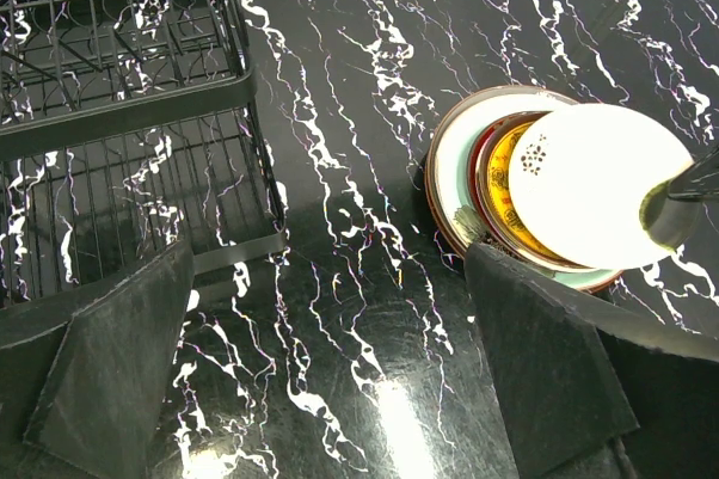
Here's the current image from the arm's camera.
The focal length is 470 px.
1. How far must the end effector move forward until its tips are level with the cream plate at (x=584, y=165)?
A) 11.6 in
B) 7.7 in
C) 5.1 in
B
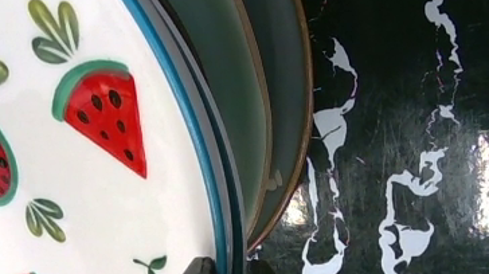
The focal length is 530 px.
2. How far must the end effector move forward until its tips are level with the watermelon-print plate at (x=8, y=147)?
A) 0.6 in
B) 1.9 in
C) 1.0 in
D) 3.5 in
B
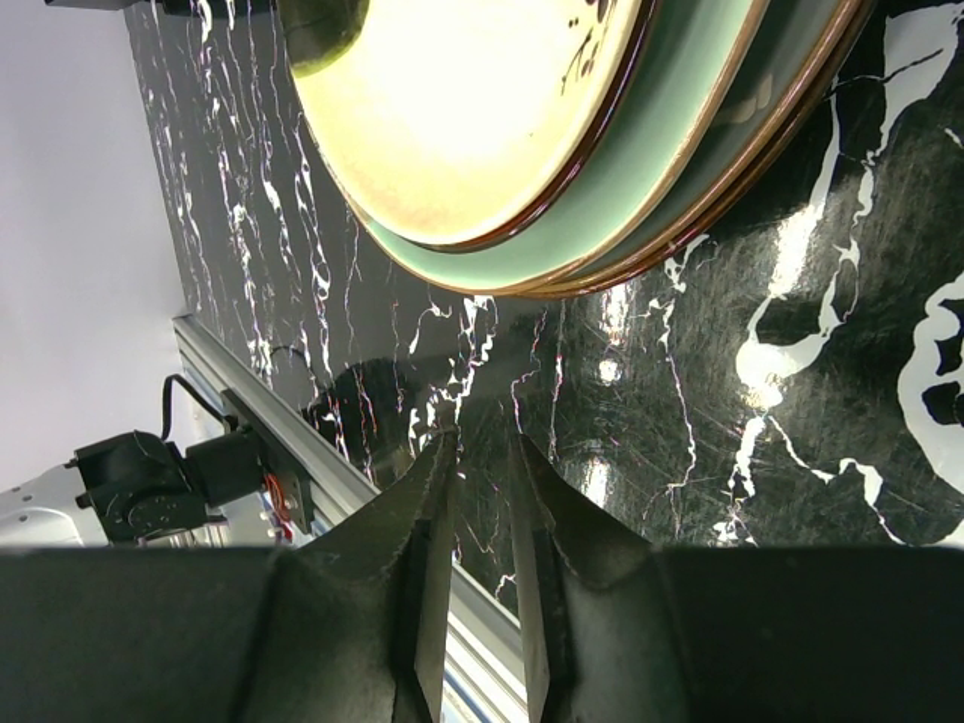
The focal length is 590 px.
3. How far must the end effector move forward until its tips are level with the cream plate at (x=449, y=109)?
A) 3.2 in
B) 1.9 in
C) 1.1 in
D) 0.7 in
A
